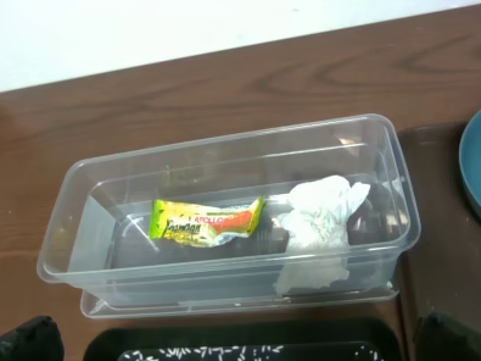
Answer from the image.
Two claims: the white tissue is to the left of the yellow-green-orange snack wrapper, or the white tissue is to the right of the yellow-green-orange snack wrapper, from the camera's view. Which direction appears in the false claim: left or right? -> Left.
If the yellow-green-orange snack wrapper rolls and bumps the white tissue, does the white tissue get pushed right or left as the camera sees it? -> Right.
